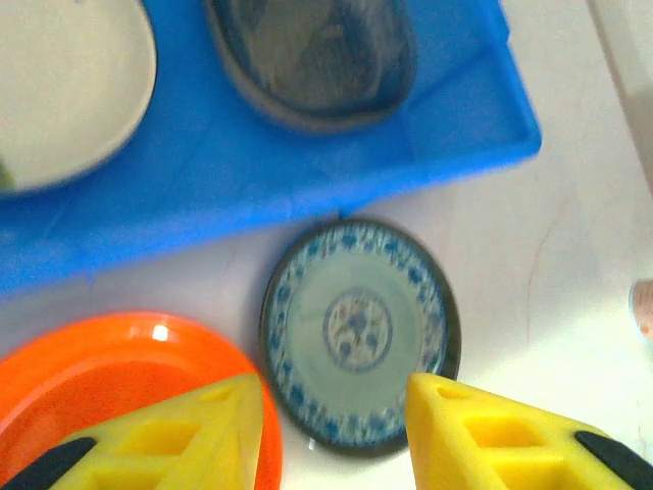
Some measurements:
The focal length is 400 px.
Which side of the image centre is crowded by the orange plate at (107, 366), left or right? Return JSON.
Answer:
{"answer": "left"}
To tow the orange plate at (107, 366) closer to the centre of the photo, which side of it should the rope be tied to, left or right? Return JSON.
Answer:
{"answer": "right"}
